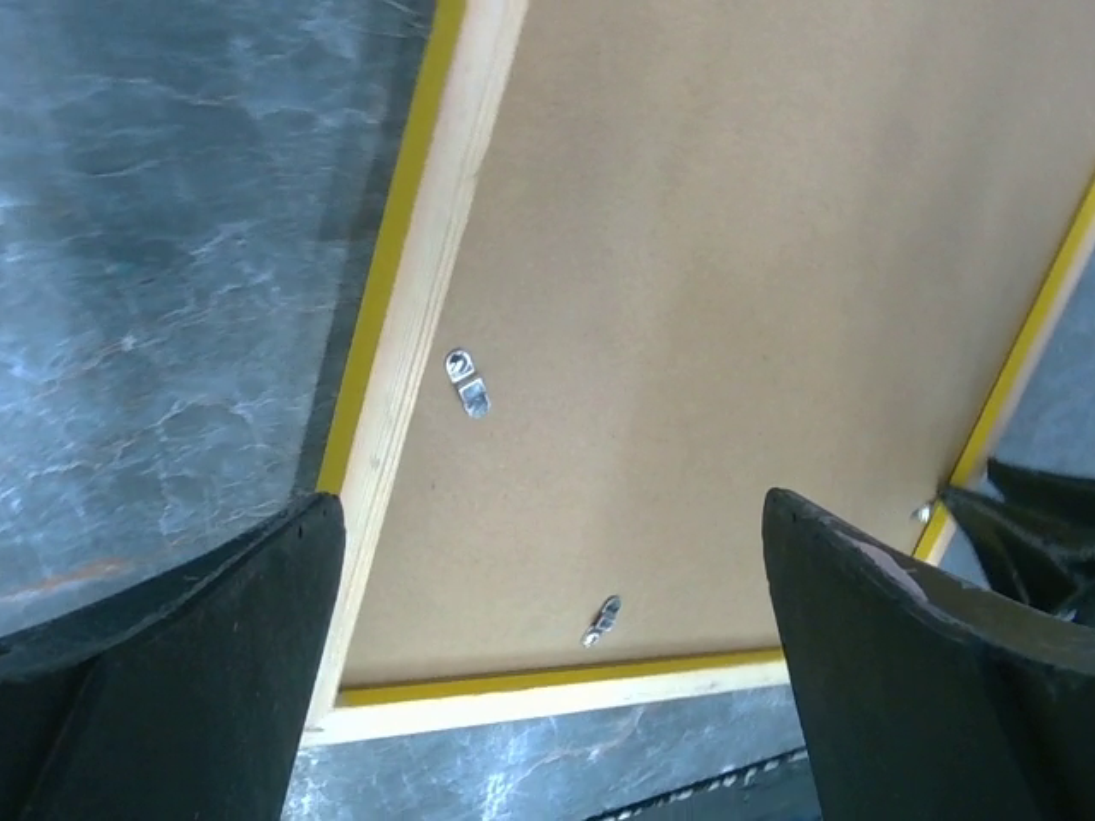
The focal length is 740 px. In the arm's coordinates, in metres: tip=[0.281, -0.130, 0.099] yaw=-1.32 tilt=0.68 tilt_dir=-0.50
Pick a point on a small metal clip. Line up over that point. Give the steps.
Small metal clip: pixel (464, 377)
Going straight down, the gripper lands at: (414, 381)
Error right in the picture ≈ 0.016 m
Error up in the picture ≈ -0.002 m
Picture right, in the arm's axes = (cos(yaw), sin(yaw)) = (cos(-1.32), sin(-1.32)) = (0.248, -0.969)
Picture up, in the arm's axes = (-sin(yaw), cos(yaw)) = (0.969, 0.248)
Move = error right × picture right + error up × picture up = 0.016 × (0.248, -0.969) + (-0.002) × (0.969, 0.248) = (0.002, -0.016) m
Target = tip + move = (0.281, -0.130) + (0.002, -0.016) = (0.283, -0.146) m
Length of the move = √(0.002² + (-0.016)²) = 0.016 m
Lined up to begin with (within 0.02 m)? 0.016 < 0.02, so yes
